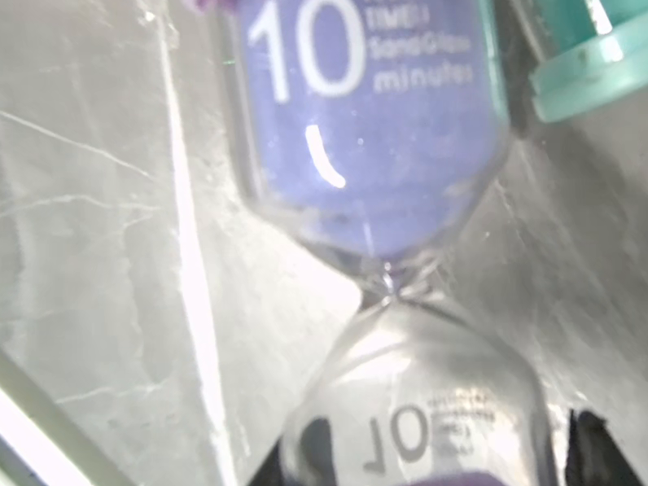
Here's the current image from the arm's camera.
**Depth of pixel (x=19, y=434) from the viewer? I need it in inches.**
7.2 in

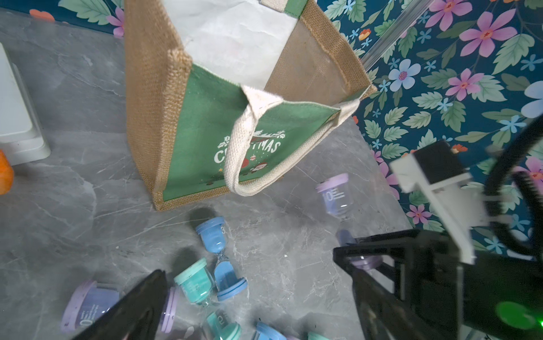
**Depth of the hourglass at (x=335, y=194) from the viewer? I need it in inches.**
8.7 in

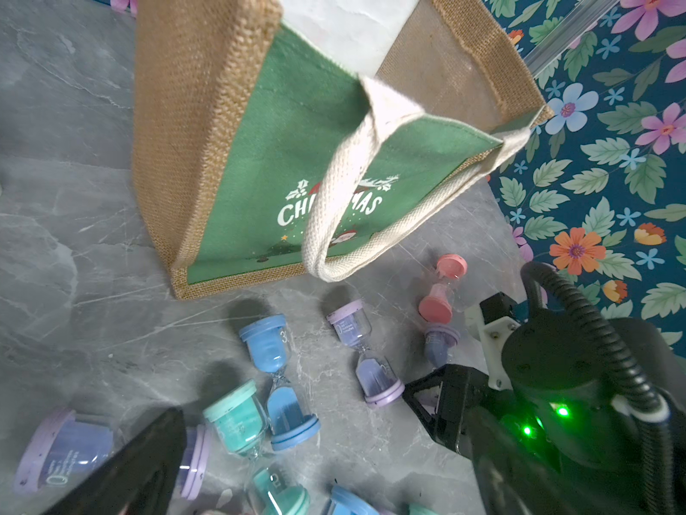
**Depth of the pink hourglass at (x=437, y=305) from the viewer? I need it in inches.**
15.2 in

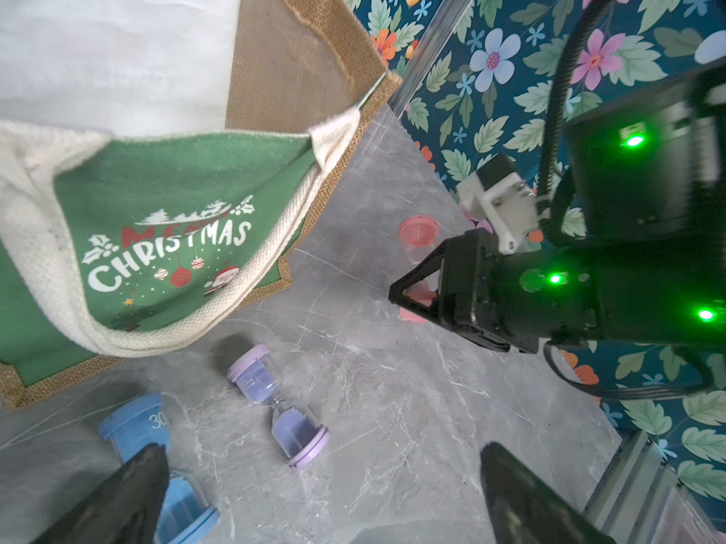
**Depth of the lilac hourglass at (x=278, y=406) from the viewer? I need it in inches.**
11.5 in

